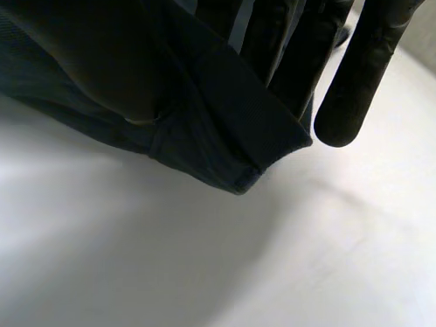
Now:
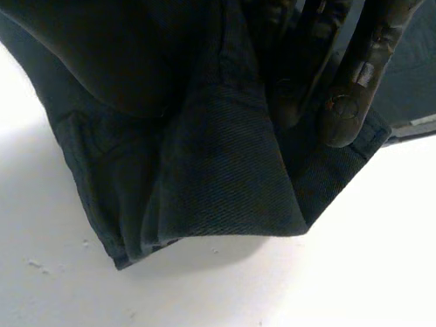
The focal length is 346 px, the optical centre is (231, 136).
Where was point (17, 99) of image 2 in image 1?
out of view
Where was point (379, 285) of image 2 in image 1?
out of view
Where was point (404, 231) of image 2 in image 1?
out of view
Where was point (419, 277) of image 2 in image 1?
out of view
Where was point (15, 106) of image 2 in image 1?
out of view
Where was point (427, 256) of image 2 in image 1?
out of view
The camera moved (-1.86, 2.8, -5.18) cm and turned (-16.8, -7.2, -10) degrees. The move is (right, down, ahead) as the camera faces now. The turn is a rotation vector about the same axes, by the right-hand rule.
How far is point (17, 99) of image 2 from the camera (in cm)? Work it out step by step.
In image 1: out of view, so can't triangulate
Depth ~ 13.6 cm
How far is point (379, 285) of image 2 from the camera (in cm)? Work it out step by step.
In image 1: out of view, so can't triangulate
Depth ~ 18.3 cm
